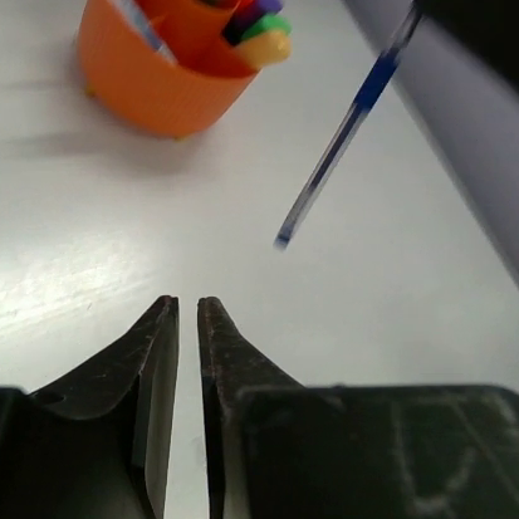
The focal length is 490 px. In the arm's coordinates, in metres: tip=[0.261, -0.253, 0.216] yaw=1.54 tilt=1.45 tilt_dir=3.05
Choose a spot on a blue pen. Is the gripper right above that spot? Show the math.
Blue pen: pixel (382, 71)
Where the gripper would land: (47, 425)
Error right in the picture ~ 0.088 m
Error up in the picture ~ 0.129 m
Picture right, in the arm's axes = (cos(yaw), sin(yaw)) = (cos(1.54), sin(1.54)) = (0.031, 1.000)
Picture up, in the arm's axes = (-sin(yaw), cos(yaw)) = (-1.000, 0.031)
Move = error right * picture right + error up * picture up = 0.088 * (0.031, 1.000) + 0.129 * (-1.000, 0.031) = (-0.126, 0.092) m
Goal = tip + move = (0.261, -0.253) + (-0.126, 0.092) = (0.135, -0.161) m
Length of the move = sqrt((-0.126)**2 + 0.092**2) = 0.156 m
Lined up (within 0.02 m)? 0.156 >= 0.02, so no
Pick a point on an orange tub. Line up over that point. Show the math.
Orange tub: pixel (170, 98)
Where the gripper would land: (47, 425)
Error right in the picture ~ 0.041 m
Error up in the picture ~ 0.235 m
Picture right, in the arm's axes = (cos(yaw), sin(yaw)) = (cos(1.54), sin(1.54)) = (0.031, 1.000)
Picture up, in the arm's axes = (-sin(yaw), cos(yaw)) = (-1.000, 0.031)
Move = error right * picture right + error up * picture up = 0.041 * (0.031, 1.000) + 0.235 * (-1.000, 0.031) = (-0.234, 0.048) m
Goal = tip + move = (0.261, -0.253) + (-0.234, 0.048) = (0.027, -0.205) m
Length of the move = sqrt((-0.234)**2 + 0.048**2) = 0.239 m
Lined up before the move (within 0.02 m)? 0.239 >= 0.02, so no
